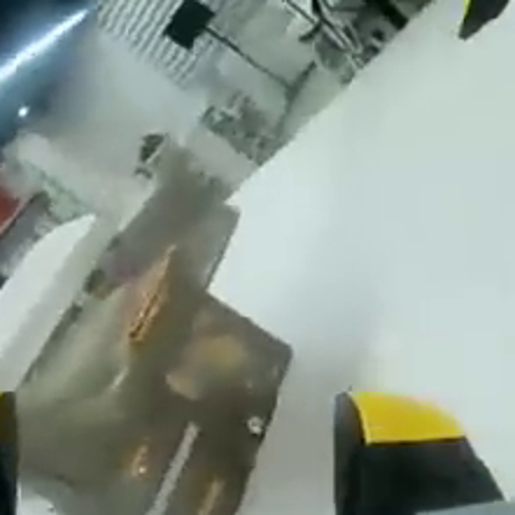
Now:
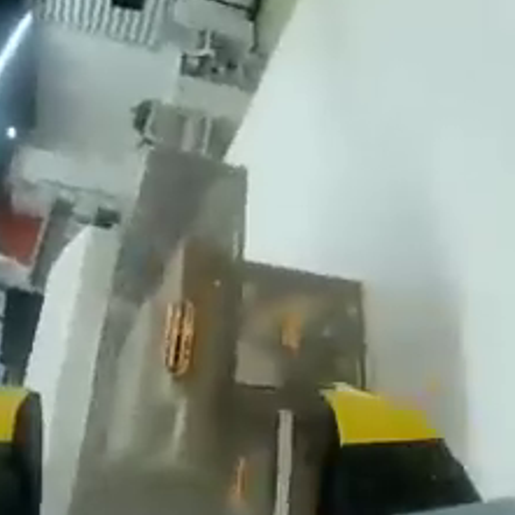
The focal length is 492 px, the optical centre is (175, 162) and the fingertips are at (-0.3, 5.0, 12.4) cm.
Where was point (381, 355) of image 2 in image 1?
[287, 413]
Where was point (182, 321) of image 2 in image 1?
[152, 304]
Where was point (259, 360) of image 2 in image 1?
[188, 376]
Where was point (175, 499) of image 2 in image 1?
[83, 452]
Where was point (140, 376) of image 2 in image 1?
[94, 344]
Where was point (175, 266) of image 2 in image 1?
[159, 264]
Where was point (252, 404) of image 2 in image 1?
[173, 406]
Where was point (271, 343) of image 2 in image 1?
[202, 368]
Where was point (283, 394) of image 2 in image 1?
[197, 409]
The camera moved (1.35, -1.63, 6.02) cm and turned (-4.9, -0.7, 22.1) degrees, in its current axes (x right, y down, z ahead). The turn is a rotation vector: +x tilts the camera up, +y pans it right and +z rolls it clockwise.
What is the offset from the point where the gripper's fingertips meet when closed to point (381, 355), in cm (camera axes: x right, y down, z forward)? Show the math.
Match in image 1: (287, 413)
Lens distortion: large, but it has little effect on this depth
With the camera's turn undone = (287, 413) rotated by (4.9, 0.7, -22.1) degrees = (365, 305)
Disparity in y = 305 - 355 = -50 px
Pixels from centre = 305 - 162 = 143 px
Depth = (focal length · move down - pixels from centre · move ahead) / disparity = (492 · (-1.63) - 143 · 6.02) / (-50) = (-801.96 - 860.86) / (-50) = -1662.82 / (-50) = 33.3 cm
Right of the camera ≈ 15.7 cm
Down from the camera ≈ 14.7 cm
From the fingertips = (right, down, depth) - fingertips = (15.7, 14.7, 33.3) - (-0.3, 5.0, 12.4) = (16.0, 9.7, 20.9) cm
Between the fingers? no
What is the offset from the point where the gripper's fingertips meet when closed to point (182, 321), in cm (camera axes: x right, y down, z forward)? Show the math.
Match in image 1: (152, 304)
Lens distortion: small
With the camera's turn undone = (152, 304) rotated by (4.9, 0.7, -22.1) degrees = (204, 258)
Disparity in y = 258 - 321 = -63 px
Pixels from centre = 258 - 162 = 96 px
Depth = (focal length · move down - pixels from centre · move ahead) / disparity = (492 · (-1.63) - 96 · 6.02) / (-63) = (-801.96 - 577.92) / (-63) = -1379.88 / (-63) = 21.9 cm
Right of the camera ≈ 0.3 cm
Down from the camera ≈ 7.3 cm
From the fingertips = (right, down, depth) - fingertips = (0.3, 7.3, 21.9) - (-0.3, 5.0, 12.4) = (0.6, 2.3, 9.5) cm
Between the fingers? no
